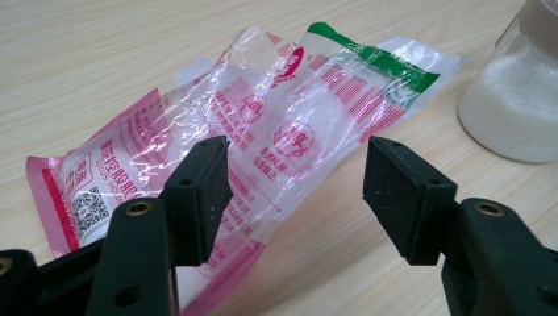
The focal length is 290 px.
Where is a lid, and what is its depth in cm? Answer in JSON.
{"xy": [537, 16], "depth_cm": 15.5}
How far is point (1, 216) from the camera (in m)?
0.183
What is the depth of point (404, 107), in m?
0.135
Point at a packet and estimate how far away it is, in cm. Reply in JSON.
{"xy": [296, 100], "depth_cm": 15.1}
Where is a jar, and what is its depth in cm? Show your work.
Location: (508, 104)
Edge pixels: (507, 26), (507, 157)
Size in pixels = 157 - 26 = 131 px
Physical size ≈ 8.7 cm
Distance from the camera = focal length * physical size / size in pixels = 290 * 8.7 / 131 = 19.3 cm
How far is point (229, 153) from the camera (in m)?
0.154
